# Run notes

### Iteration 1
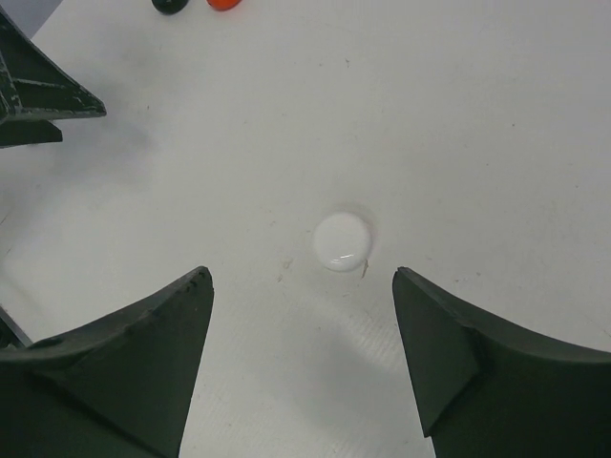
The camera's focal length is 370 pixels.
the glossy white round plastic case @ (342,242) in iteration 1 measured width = 5 centimeters.

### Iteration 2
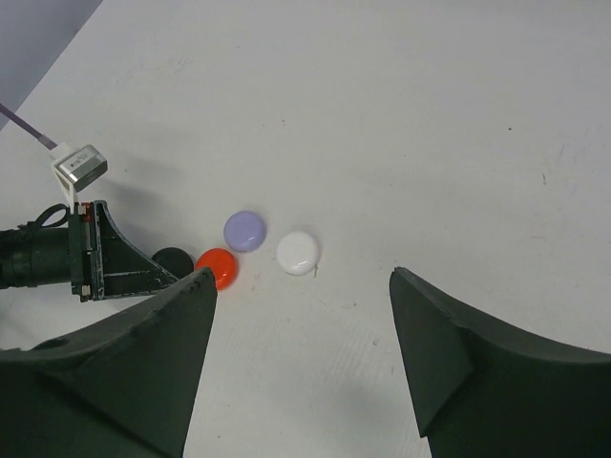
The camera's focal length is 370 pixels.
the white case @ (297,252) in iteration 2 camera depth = 40 centimeters.
